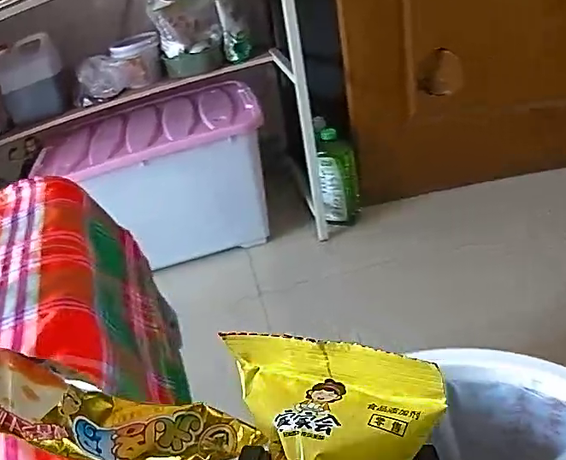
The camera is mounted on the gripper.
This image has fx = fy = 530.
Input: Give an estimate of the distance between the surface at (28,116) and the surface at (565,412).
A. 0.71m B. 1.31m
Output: B. 1.31m
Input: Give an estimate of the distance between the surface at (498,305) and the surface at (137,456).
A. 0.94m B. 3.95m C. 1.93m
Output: A. 0.94m
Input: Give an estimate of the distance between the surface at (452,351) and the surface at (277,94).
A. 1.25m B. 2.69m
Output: A. 1.25m
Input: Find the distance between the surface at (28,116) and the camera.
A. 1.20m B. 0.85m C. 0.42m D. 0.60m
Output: A. 1.20m
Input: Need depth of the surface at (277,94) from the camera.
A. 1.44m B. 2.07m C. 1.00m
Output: A. 1.44m
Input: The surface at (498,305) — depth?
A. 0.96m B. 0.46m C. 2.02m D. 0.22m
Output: A. 0.96m
